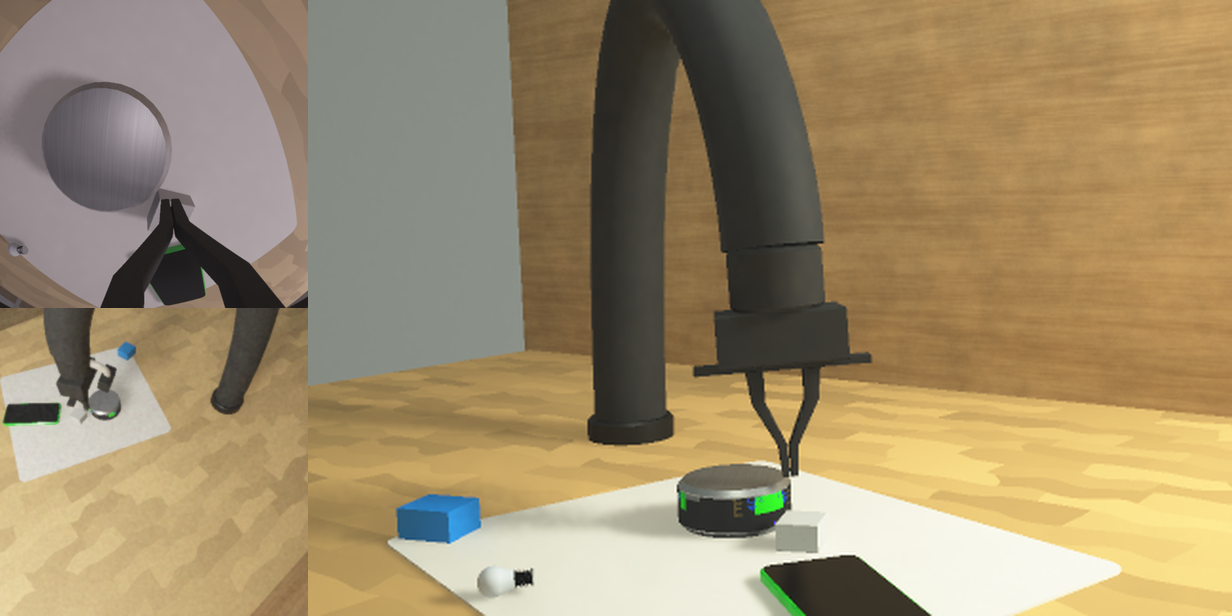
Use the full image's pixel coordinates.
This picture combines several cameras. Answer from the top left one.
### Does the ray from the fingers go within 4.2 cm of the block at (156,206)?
yes

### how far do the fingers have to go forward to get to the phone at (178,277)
3.8 cm

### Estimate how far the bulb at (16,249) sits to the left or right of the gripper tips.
18.2 cm left

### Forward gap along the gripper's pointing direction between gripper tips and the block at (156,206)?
2.5 cm

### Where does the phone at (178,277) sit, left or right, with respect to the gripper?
right

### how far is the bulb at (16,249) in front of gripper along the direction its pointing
2.3 cm

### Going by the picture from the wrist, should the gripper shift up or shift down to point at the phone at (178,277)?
down

